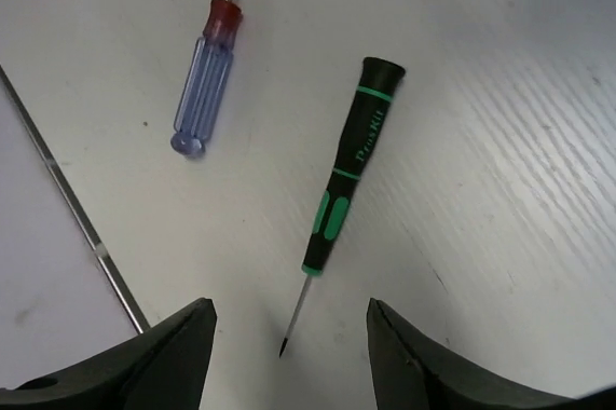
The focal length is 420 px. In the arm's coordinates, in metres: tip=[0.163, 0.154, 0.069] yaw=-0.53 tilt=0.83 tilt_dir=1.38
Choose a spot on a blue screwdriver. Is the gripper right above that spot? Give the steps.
Blue screwdriver: pixel (213, 58)
Spot straight below the gripper: (335, 283)
Error right in the picture ≈ -0.058 m
Error up in the picture ≈ 0.105 m
Picture right, in the arm's axes = (cos(yaw), sin(yaw)) = (cos(-0.53), sin(-0.53)) = (0.863, -0.506)
Picture up, in the arm's axes = (-sin(yaw), cos(yaw)) = (0.506, 0.863)
Move = error right · picture right + error up · picture up = -0.058 · (0.863, -0.506) + 0.105 · (0.506, 0.863) = (0.003, 0.120) m
Target = tip + move = (0.163, 0.154) + (0.003, 0.120) = (0.166, 0.274) m
Distance to move = √(0.003² + 0.120²) = 0.120 m
Lined up (within 0.02 m)? 0.120 ≥ 0.02, so no
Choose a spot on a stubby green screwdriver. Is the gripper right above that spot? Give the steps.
Stubby green screwdriver: pixel (380, 77)
Spot straight below the gripper: (335, 283)
Error right in the picture ≈ 0.022 m
Error up in the picture ≈ 0.089 m
Picture right, in the arm's axes = (cos(yaw), sin(yaw)) = (cos(-0.53), sin(-0.53)) = (0.863, -0.506)
Picture up, in the arm's axes = (-sin(yaw), cos(yaw)) = (0.506, 0.863)
Move = error right · picture right + error up · picture up = 0.022 · (0.863, -0.506) + 0.089 · (0.506, 0.863) = (0.064, 0.066) m
Target = tip + move = (0.163, 0.154) + (0.064, 0.066) = (0.227, 0.220) m
Distance to move = √(0.064² + 0.066²) = 0.092 m
Lined up (within 0.02 m)? 0.092 ≥ 0.02, so no
